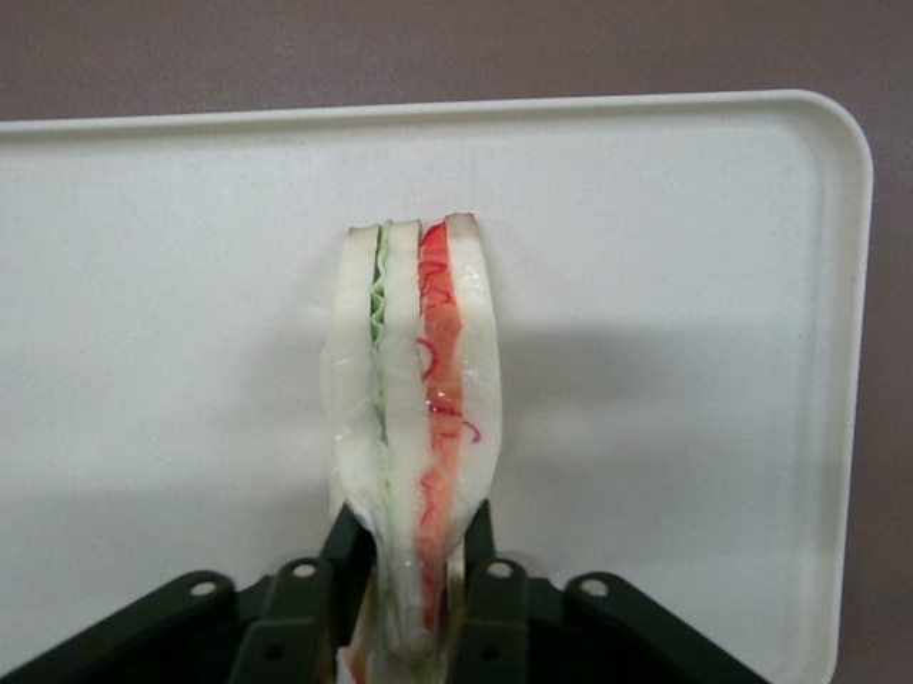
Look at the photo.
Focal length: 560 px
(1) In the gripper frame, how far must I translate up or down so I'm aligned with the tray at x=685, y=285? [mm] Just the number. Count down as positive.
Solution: -68
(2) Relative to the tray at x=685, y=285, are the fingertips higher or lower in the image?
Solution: Lower
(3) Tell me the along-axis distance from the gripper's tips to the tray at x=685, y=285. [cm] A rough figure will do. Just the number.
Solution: 6
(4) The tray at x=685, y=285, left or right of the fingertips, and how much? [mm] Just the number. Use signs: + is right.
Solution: 100
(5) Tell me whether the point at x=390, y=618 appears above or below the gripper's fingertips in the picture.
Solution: Below
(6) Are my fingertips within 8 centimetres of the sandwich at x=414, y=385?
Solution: Yes
